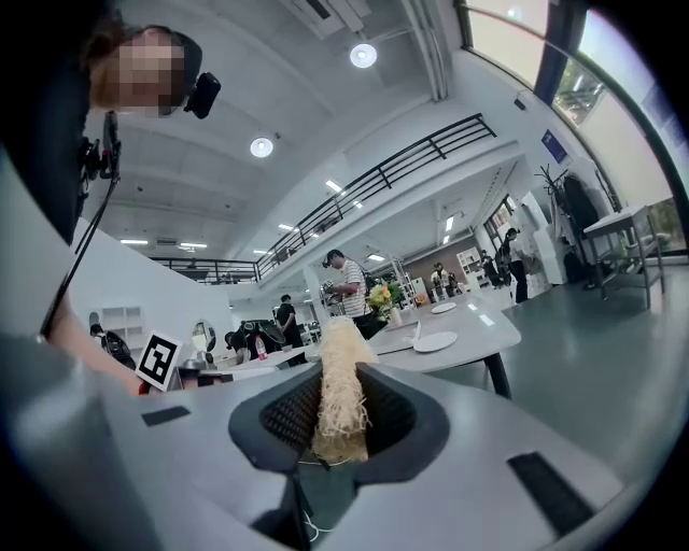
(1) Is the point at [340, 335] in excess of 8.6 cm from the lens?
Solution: yes
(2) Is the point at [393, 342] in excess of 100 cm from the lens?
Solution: no
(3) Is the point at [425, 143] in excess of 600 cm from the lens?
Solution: no
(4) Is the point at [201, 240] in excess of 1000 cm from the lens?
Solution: no
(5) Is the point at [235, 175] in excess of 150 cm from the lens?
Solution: yes
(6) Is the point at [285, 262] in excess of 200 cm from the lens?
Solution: yes
